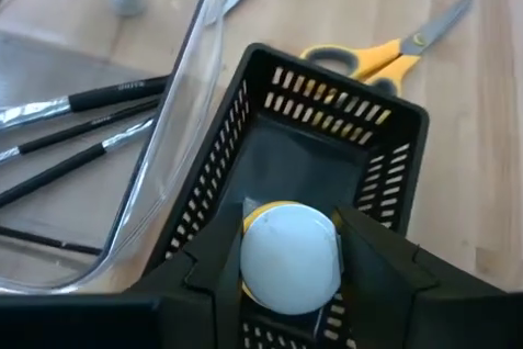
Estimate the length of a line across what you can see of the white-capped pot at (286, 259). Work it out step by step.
True size ~ 2.7 cm
Edge pixels: (287, 314), (295, 202)
Size in pixels = sqrt((295 - 287)**2 + (314 - 202)**2) = 112 px
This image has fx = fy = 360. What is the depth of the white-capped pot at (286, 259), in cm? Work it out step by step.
Depth = focal length * true size / size in pixels = 360 * 2.7 / 112 = 8.7 cm
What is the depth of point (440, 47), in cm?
29.1
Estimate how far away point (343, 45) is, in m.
0.280
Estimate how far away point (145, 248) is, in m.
0.211
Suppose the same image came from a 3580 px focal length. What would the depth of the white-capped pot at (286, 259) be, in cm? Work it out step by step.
Depth = focal length * true size / size in pixels = 3580 * 2.7 / 112 = 86.3 cm
